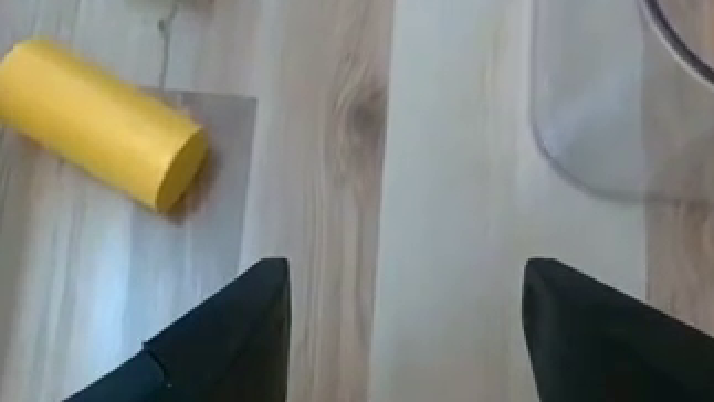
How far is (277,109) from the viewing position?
0.243 meters

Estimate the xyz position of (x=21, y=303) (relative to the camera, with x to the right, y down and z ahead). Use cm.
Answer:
(-10.7, 3.3, 22.5)

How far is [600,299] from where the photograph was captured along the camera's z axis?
0.091 meters

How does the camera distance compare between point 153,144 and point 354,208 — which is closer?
point 153,144

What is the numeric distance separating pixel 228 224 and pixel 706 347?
175 mm

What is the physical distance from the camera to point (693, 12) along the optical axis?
25.9 centimetres

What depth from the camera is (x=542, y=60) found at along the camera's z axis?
0.252m

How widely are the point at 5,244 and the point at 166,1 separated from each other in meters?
0.098

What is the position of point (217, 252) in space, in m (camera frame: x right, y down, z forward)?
(-0.045, 0.017, 0.232)

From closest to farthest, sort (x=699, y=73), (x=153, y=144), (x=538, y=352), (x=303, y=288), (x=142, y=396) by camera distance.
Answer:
(x=142, y=396) < (x=538, y=352) < (x=699, y=73) < (x=153, y=144) < (x=303, y=288)

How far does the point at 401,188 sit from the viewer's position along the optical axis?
240 mm

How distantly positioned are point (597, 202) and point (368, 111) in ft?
0.273

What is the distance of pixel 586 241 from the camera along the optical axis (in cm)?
24.0

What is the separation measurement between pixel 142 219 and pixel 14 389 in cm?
6.5

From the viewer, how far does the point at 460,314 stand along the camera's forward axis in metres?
0.233

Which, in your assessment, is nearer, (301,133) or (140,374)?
(140,374)

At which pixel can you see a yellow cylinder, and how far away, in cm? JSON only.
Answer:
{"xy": [96, 122], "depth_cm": 20.9}

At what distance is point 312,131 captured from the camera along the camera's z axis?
0.795 ft
